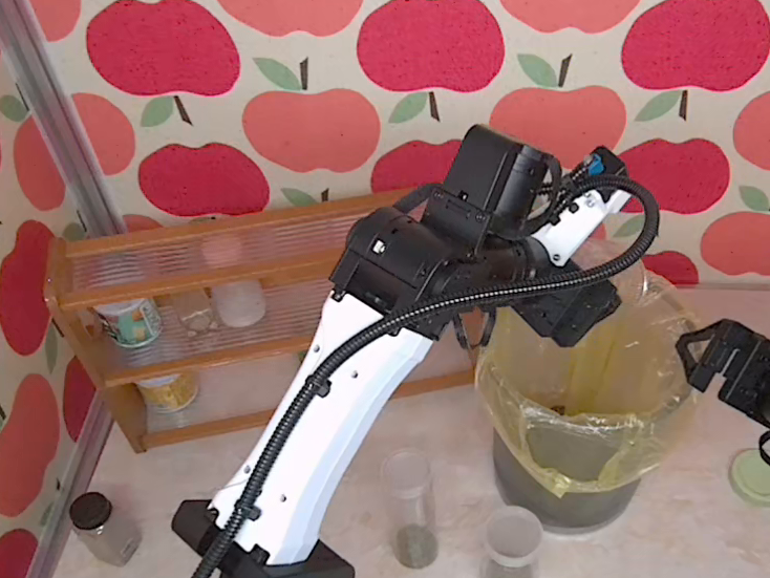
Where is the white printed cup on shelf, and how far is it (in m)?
(131, 324), 0.930 m
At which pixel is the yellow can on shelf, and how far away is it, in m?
(168, 400), 1.044 m
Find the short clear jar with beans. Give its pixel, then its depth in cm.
(512, 556), 82.7 cm
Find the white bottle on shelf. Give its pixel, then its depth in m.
(238, 299), 0.967 m
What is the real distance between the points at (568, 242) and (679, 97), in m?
0.537
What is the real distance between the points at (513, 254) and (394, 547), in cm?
47.8
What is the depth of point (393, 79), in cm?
100.7
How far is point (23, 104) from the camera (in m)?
0.973
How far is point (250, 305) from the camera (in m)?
0.967
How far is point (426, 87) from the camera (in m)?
1.017
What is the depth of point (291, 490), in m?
0.494
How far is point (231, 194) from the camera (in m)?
1.135
